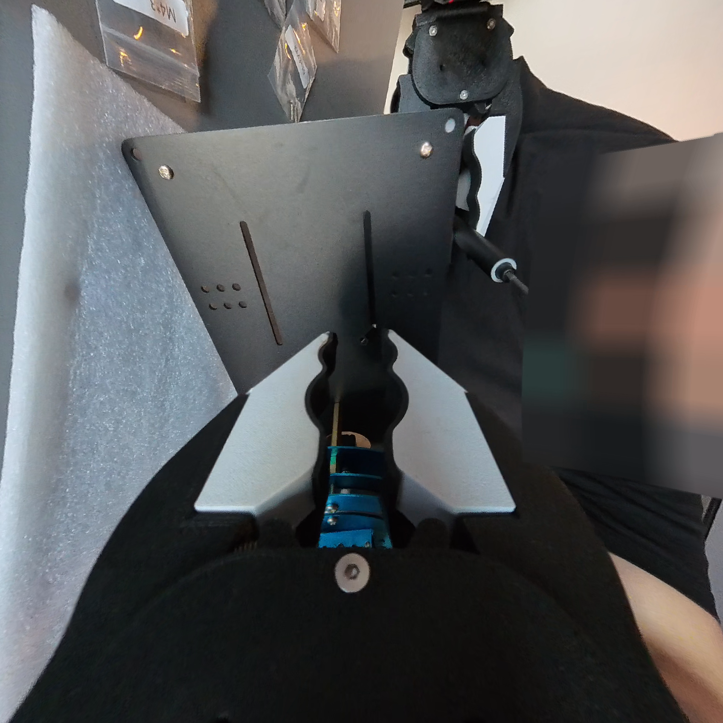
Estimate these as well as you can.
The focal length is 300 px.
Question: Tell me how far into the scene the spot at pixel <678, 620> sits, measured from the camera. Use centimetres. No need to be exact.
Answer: 23

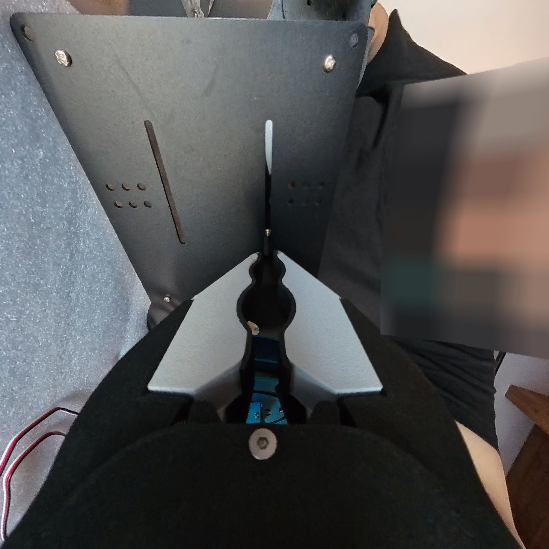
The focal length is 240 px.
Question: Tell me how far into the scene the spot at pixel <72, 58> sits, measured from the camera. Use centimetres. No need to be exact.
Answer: 9

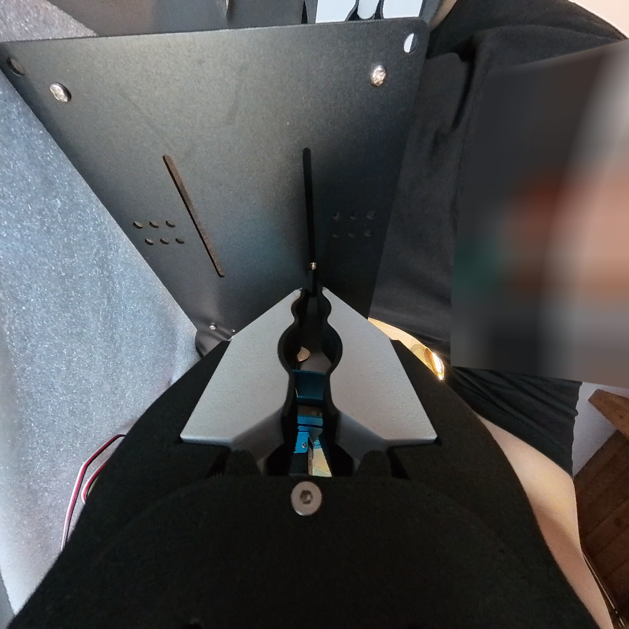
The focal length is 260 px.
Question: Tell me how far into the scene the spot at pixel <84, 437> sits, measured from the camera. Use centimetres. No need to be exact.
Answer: 15

